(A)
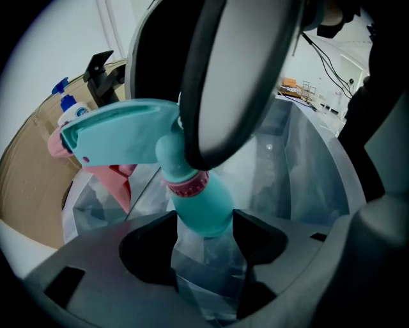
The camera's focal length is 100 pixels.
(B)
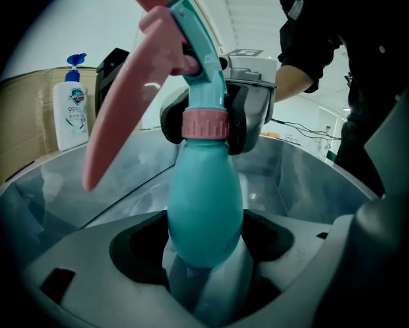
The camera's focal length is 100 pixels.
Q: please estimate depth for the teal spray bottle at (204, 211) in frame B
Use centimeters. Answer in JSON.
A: {"result_cm": 5.4}
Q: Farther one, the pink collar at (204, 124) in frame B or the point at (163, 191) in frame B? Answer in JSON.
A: {"result": "point at (163, 191) in frame B"}
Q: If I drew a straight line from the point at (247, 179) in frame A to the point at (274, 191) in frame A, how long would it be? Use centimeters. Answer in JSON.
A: {"result_cm": 6.6}
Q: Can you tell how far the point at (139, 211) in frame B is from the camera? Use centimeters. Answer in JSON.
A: {"result_cm": 16.4}
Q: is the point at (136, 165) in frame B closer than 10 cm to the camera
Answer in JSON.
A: {"result": false}
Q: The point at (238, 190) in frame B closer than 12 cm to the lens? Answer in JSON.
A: {"result": true}
